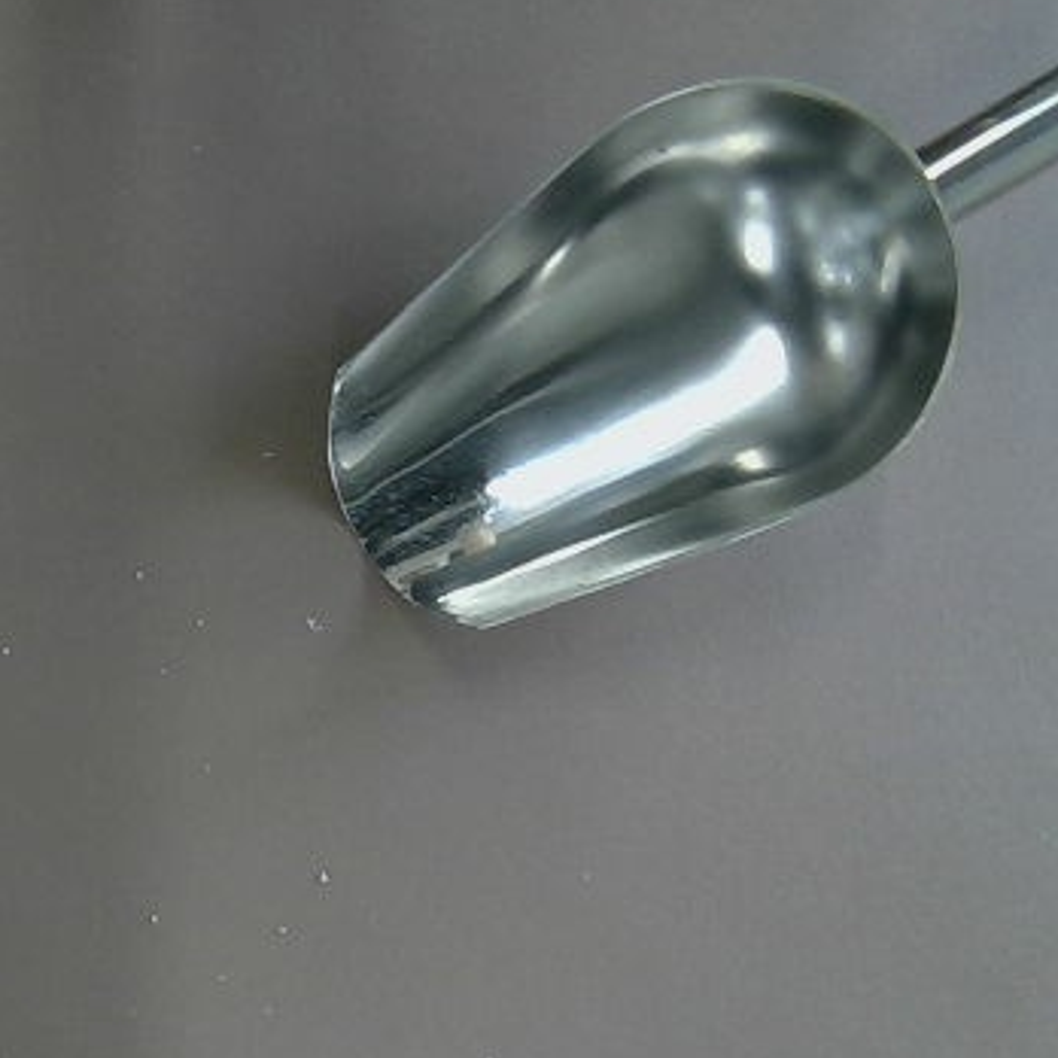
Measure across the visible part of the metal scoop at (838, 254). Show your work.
Physical size ≈ 8.4 cm
Edge pixels: (698, 85), (939, 375)
Size in pixels = √((939 - 698)² + (375 - 85)²) = 377 px
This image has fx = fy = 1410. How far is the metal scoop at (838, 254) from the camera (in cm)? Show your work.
Depth = focal length × physical size / size in pixels = 1410 × 8.4 / 377 = 31.4 cm
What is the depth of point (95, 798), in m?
0.346
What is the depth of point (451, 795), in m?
0.349
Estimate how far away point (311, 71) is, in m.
0.349
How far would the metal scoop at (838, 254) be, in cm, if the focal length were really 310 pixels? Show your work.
Depth = focal length × physical size / size in pixels = 310 × 8.4 / 377 = 6.9 cm
